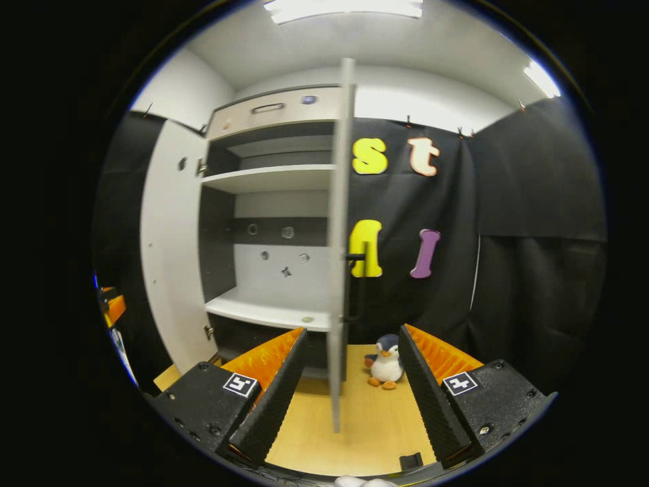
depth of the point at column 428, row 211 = 951 millimeters
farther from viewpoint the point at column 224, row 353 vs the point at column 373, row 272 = the point at column 373, row 272
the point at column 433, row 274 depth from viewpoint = 975 millimeters
